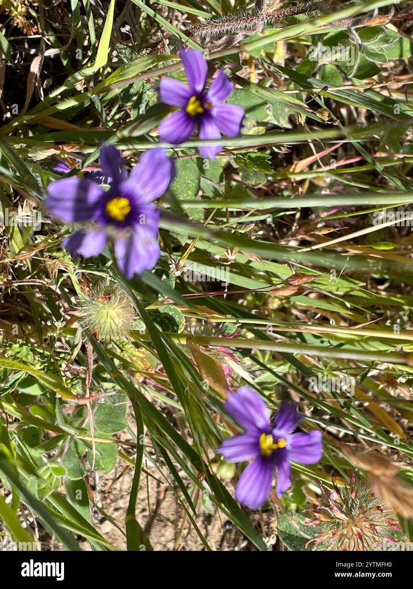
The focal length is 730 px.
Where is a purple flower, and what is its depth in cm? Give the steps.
Position in the image: (115, 209)
Edges: (69, 250), (171, 159)
Size in the image = sqrt((171 - 69)**2 + (250 - 159)**2) = 137 px
Real size ~ 2.4 cm
Depth = focal length * real size / size in the image = 730 * 2.4 / 137 = 12.8 cm
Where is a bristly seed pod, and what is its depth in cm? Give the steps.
Position in the image: (352, 519)
Edges: (311, 513), (399, 527)
Size in the image = sqrt((399 - 311)**2 + (527 - 513)**2) = 89 px
Real size ~ 1.9 cm
Depth = focal length * real size / size in the image = 730 * 1.9 / 89 = 15.6 cm
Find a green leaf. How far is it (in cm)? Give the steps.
Position in the image: (187, 183)
Edges: (183, 158), (193, 218)
Size in the image = sqrt((193 - 183)**2 + (218 - 158)**2) = 61 px
Real size ~ 1.5 cm
Depth = focal length * real size / size in the image = 730 * 1.5 / 61 = 18.0 cm
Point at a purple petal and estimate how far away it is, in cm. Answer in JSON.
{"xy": [73, 199], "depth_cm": 12.6}
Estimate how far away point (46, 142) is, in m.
0.158
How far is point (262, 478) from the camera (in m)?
0.141
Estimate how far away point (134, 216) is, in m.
0.131
